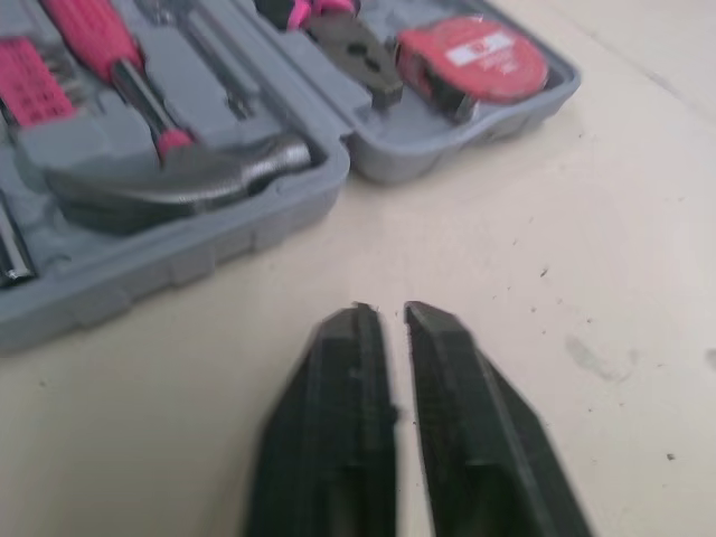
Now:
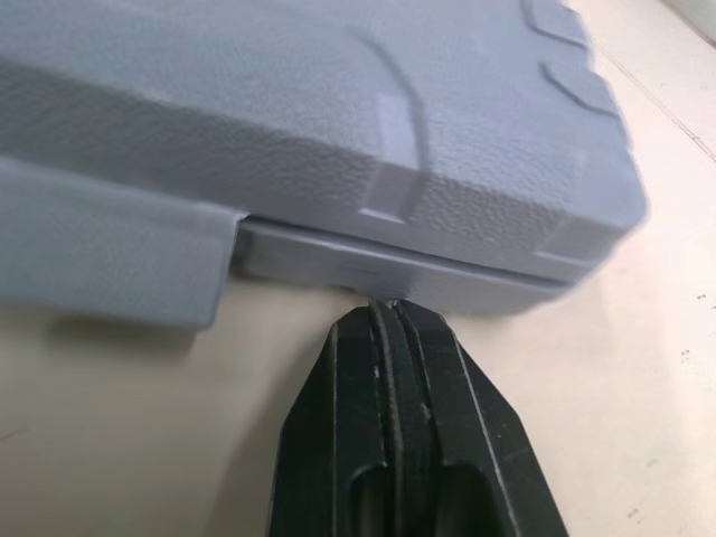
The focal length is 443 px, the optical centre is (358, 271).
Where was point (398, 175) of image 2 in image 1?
moved
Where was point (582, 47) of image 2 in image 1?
out of view
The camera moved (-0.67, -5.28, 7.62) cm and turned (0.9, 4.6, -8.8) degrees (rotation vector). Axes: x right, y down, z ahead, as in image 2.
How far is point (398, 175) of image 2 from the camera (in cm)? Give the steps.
Match in image 1: it moved, so can't triangulate
Depth ~ 6.5 cm
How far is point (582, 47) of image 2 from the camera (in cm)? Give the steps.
Match in image 1: out of view, so can't triangulate
Depth ~ 10.7 cm
